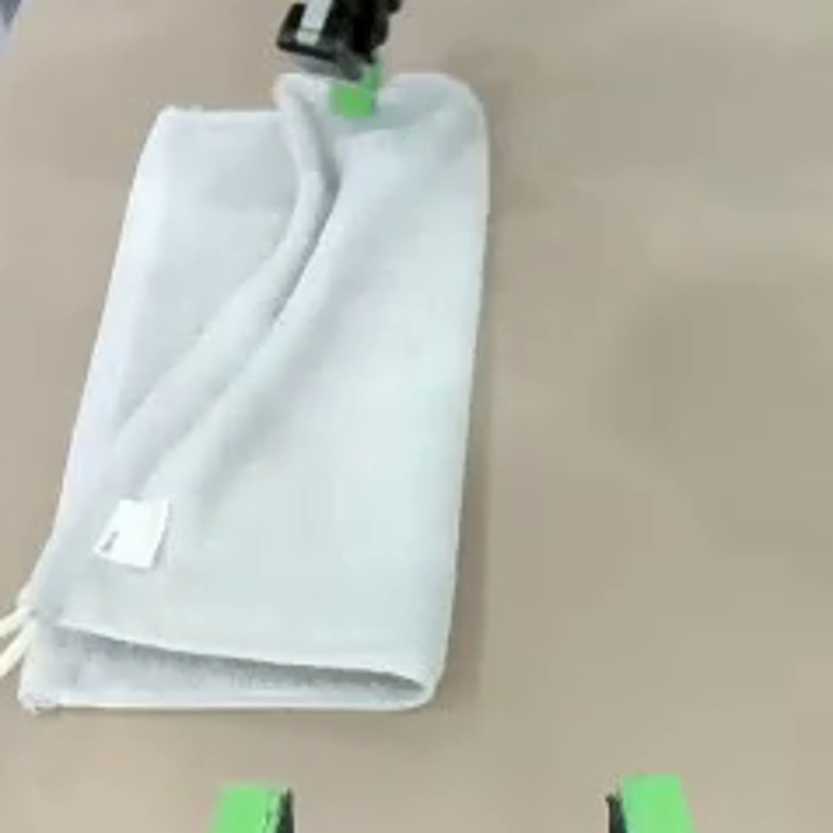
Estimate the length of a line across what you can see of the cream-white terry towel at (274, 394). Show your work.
Actual size: about 17.4 cm
Edges: (90, 377), (470, 413)
Apparent size = sqrt((470 - 90)^2 + (413 - 377)^2) = 382 px
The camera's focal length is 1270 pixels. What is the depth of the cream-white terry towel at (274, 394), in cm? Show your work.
Distance from the camera = focal length * actual size / apparent size = 1270 * 17.4 / 382 = 57.8 cm
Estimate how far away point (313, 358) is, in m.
0.569
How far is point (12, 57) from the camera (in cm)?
71.7
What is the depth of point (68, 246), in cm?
61.6
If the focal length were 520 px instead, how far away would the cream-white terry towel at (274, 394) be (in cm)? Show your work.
Distance from the camera = focal length * actual size / apparent size = 520 * 17.4 / 382 = 23.7 cm
